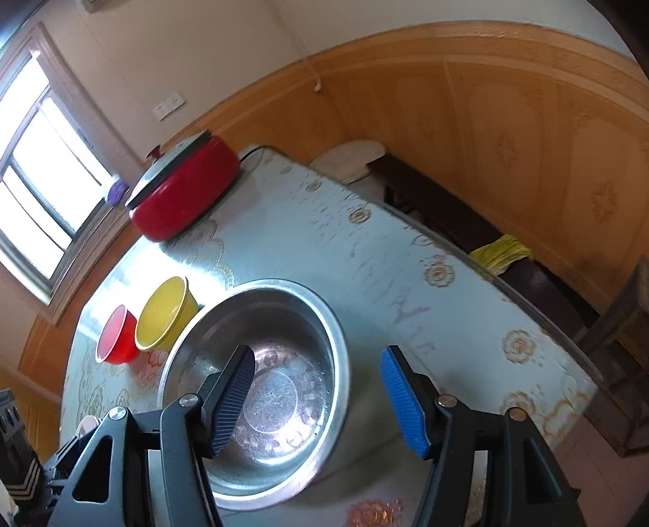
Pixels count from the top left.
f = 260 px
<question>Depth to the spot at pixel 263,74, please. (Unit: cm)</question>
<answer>113.7cm.</answer>
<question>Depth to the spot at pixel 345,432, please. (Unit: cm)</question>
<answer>15.8cm.</answer>
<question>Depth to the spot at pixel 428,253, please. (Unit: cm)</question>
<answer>22.8cm.</answer>
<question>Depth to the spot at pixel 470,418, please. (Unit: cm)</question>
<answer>6.1cm.</answer>
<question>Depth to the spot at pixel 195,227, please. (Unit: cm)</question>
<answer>51.9cm.</answer>
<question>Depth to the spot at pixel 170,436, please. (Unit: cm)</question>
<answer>5.2cm.</answer>
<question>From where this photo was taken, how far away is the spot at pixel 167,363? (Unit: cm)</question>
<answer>19.4cm.</answer>
